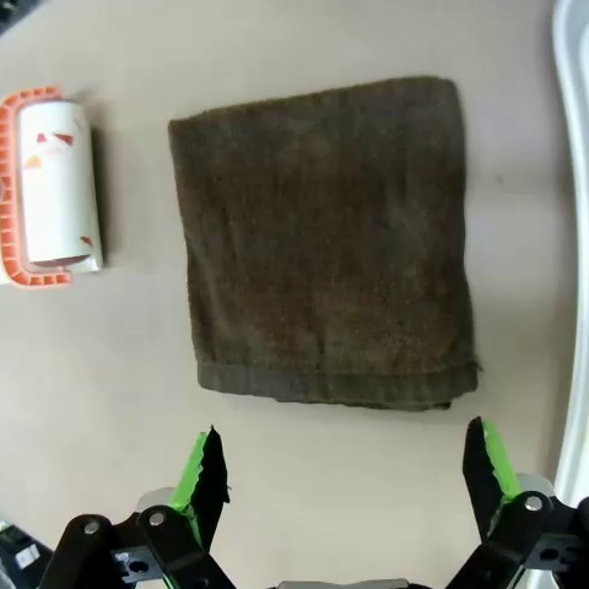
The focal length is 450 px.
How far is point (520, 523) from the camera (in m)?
0.071
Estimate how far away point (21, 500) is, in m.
0.479
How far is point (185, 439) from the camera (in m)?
0.302
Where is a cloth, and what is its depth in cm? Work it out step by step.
Pixel: (329, 234)
Edges: (312, 94), (348, 405)
Size in pixels = √((348 - 312)² + (405 - 94)²) = 313 px
Real size ≈ 15.8 cm
Depth = focal length · real size / size in pixels = 450 · 15.8 / 313 = 22.7 cm
